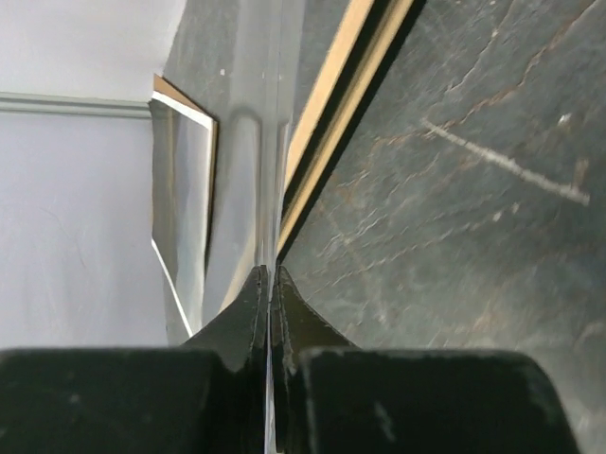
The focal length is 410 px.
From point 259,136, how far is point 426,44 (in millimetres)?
176

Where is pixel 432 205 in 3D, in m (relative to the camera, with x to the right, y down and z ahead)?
(0.051, -0.008, 0.167)

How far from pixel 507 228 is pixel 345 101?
0.097 meters

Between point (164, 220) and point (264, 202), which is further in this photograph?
point (164, 220)

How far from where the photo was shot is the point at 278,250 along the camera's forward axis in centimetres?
28.4

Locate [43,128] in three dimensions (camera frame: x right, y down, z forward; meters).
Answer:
(-0.517, -0.197, 0.774)

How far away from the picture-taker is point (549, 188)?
0.126m

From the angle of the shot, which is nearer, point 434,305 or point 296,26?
point 434,305

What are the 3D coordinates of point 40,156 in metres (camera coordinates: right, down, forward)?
(-0.517, -0.139, 0.767)

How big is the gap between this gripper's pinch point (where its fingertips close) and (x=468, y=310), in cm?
7.4

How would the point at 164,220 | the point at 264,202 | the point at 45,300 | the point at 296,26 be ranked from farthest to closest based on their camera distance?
the point at 45,300 → the point at 164,220 → the point at 264,202 → the point at 296,26

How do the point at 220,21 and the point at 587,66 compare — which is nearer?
the point at 587,66

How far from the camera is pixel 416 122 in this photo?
0.564ft

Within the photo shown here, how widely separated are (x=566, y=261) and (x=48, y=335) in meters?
0.851

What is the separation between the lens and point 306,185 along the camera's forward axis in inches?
9.40

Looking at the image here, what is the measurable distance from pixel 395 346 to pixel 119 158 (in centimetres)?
80.1

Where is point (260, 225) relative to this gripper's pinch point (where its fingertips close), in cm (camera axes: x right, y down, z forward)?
(-2.2, -1.8, 17.9)

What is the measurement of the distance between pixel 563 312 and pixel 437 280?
0.156 ft

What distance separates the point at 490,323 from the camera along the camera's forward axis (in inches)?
5.74

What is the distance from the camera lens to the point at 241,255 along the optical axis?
0.369m

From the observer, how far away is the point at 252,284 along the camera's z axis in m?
0.119

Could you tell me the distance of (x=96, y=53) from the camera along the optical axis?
651 millimetres

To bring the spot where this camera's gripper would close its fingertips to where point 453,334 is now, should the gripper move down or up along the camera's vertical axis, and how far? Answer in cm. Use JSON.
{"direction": "down", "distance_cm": 2.4}

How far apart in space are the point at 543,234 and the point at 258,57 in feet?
0.833

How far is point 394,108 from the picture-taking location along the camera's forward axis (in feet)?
0.602

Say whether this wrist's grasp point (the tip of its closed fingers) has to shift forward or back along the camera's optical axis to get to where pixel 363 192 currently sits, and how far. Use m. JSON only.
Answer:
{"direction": "forward", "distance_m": 0.057}

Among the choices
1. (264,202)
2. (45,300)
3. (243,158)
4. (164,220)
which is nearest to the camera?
(264,202)
